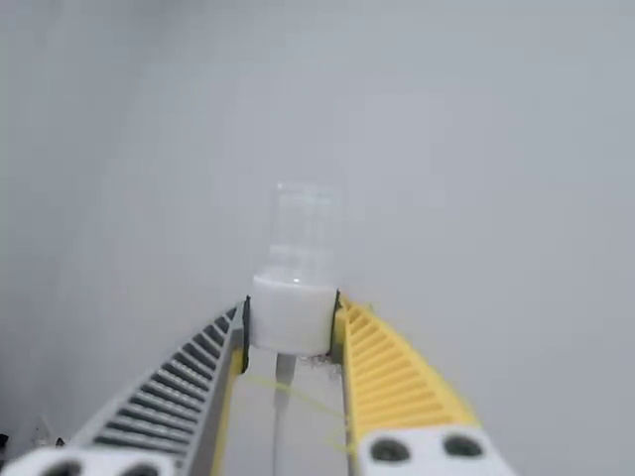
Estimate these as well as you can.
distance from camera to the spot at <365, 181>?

40.8 cm

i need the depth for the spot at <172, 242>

54.8 cm

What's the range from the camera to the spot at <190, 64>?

55.4 cm

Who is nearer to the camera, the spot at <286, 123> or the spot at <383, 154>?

the spot at <383, 154>

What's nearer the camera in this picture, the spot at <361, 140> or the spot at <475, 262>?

the spot at <475, 262>

